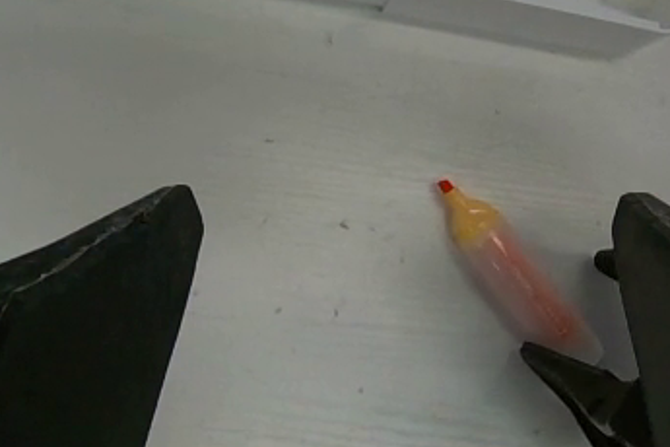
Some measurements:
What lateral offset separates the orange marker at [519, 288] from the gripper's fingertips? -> Right: 0.04 metres
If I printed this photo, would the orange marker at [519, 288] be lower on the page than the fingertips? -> Yes
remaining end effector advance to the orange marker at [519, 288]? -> About 0.07 metres
